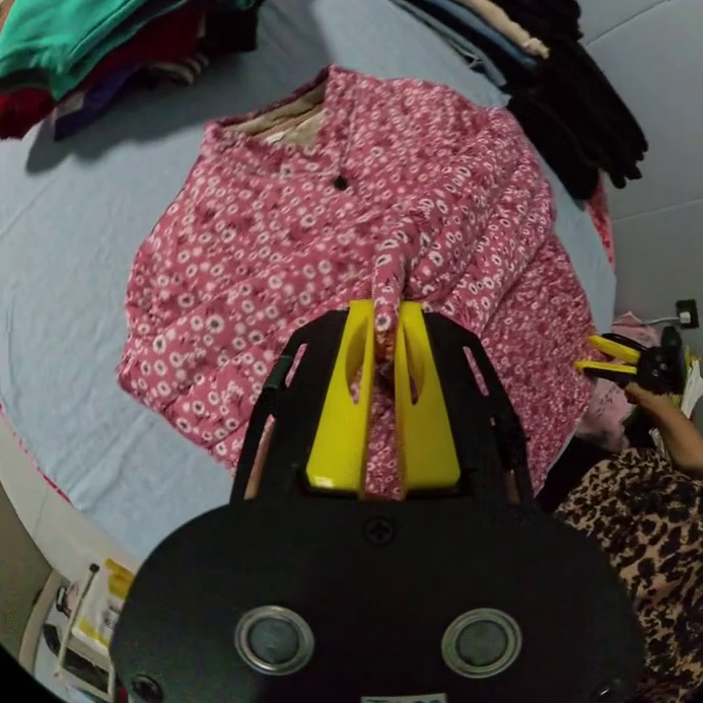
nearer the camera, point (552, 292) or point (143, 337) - Point (143, 337)
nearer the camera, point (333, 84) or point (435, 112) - Point (333, 84)
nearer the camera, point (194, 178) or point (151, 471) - Point (194, 178)
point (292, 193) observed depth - 27.6cm
